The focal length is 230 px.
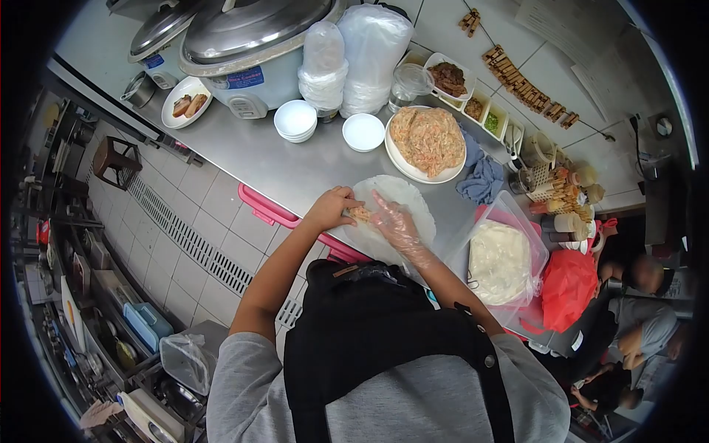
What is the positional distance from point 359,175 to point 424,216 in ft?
0.676

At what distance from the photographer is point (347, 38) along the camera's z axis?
355 millimetres

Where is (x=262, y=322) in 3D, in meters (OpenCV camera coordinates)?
(-0.156, 0.162, 0.316)

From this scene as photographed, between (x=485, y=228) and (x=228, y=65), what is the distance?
28.95 inches

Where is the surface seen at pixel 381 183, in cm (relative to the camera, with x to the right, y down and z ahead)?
(5.8, -9.9, 57.6)

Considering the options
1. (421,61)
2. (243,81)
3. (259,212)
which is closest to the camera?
(243,81)

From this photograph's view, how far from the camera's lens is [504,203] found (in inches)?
23.13

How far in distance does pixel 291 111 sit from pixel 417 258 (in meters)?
0.454

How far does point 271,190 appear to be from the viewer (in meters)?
0.565

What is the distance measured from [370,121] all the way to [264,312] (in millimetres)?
486

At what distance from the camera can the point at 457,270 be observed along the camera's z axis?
0.550 meters

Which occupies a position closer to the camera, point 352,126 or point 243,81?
point 243,81

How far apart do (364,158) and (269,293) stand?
419 millimetres

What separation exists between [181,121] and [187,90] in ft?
0.395

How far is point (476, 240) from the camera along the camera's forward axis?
0.557 metres

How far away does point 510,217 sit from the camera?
1.936 ft

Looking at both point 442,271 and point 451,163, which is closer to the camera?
point 442,271

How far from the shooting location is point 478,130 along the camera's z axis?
604mm

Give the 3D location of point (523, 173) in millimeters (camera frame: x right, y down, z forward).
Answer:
(504, -148, 555)

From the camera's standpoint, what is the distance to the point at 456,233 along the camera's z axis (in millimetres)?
598

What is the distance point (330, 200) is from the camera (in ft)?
1.617

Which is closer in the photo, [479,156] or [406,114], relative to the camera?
[406,114]

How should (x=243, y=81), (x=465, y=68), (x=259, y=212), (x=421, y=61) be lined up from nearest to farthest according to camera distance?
(x=243, y=81) < (x=465, y=68) < (x=421, y=61) < (x=259, y=212)
